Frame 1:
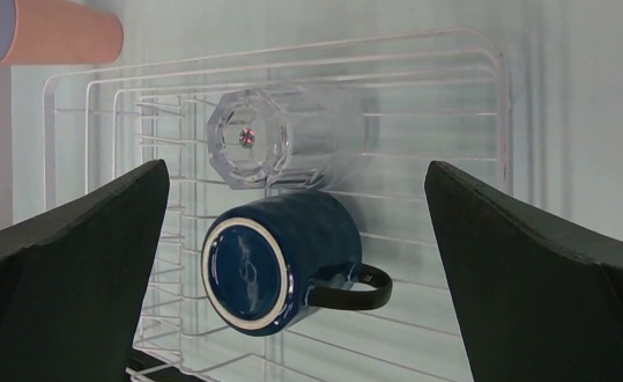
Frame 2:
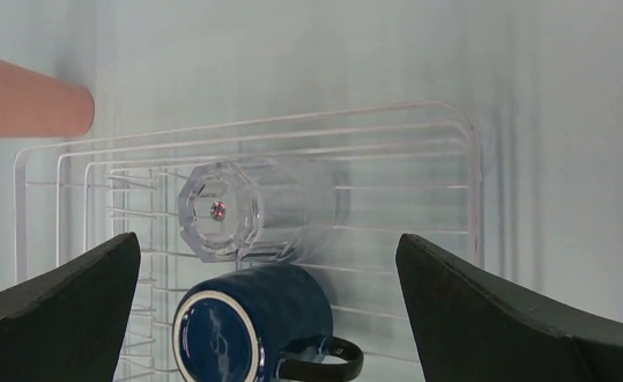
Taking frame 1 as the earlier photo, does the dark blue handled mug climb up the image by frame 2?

No.

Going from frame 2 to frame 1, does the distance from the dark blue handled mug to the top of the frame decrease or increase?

Decrease.

